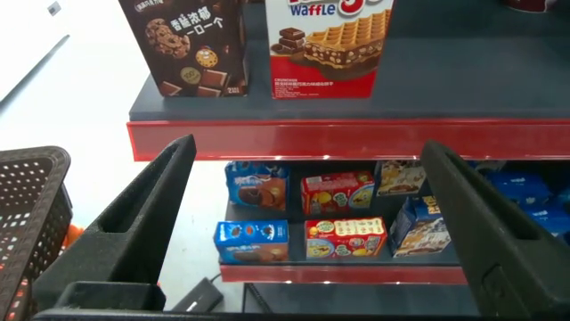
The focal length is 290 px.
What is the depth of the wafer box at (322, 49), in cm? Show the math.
Actual size: about 9.0 cm
Edge pixels: (270, 49), (382, 49)
Apparent size = 382 - 270 = 112 px
Distance from the camera = focal length * actual size / apparent size = 290 * 9.0 / 112 = 23.3 cm
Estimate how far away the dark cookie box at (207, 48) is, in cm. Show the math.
Actual size: about 8.7 cm
Edge pixels: (141, 48), (244, 48)
Apparent size = 244 - 141 = 103 px
Distance from the camera = focal length * actual size / apparent size = 290 * 8.7 / 103 = 24.5 cm
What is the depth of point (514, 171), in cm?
56.1
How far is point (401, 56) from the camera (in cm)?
33.1
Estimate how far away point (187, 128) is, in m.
0.271
